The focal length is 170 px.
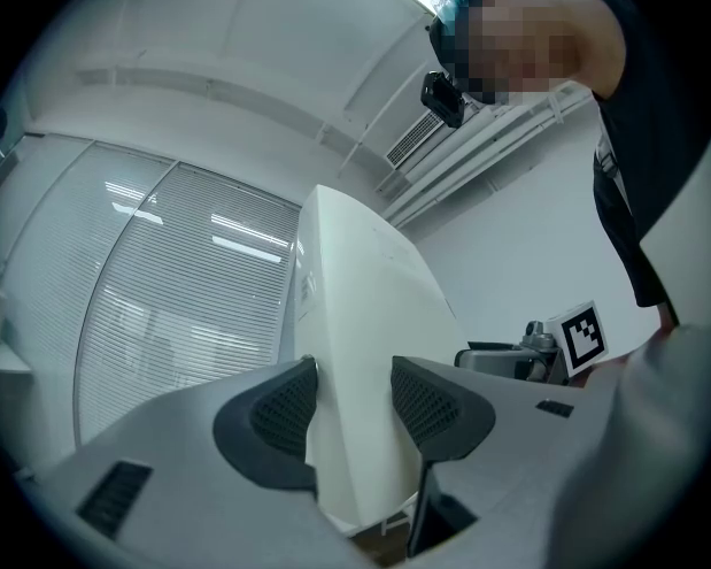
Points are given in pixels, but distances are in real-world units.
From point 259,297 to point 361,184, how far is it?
169.8cm

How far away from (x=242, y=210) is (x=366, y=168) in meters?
1.70

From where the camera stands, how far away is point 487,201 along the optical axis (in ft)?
4.49

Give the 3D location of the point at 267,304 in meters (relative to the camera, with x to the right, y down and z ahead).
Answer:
(-0.520, 0.118, 0.956)

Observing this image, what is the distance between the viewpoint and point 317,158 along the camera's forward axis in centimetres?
159.9

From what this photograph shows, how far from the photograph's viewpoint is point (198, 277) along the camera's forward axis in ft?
2.49

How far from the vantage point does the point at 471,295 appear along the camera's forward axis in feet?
4.36

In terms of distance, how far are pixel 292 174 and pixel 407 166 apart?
110.6cm

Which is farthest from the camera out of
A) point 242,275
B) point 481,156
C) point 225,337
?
point 481,156

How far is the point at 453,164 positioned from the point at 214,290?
2.06m

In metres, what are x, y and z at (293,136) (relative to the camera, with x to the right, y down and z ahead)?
(-0.691, -1.637, 1.491)

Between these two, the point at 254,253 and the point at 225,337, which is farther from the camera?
the point at 254,253

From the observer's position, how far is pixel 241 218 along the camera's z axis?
3.281 feet

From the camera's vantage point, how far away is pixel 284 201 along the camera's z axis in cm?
121.8

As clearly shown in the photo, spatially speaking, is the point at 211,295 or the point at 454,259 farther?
the point at 454,259

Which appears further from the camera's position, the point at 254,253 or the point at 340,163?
the point at 340,163

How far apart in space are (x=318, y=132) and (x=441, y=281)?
209.8cm

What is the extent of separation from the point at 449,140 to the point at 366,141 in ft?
2.94

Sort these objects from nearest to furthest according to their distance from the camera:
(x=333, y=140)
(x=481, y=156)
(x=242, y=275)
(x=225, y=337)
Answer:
(x=225, y=337), (x=242, y=275), (x=481, y=156), (x=333, y=140)

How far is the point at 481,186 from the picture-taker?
144.3cm

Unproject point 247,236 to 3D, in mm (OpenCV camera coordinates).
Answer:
(-701, -309, 995)

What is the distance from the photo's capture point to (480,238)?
1370mm

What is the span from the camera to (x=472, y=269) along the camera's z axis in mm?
1378
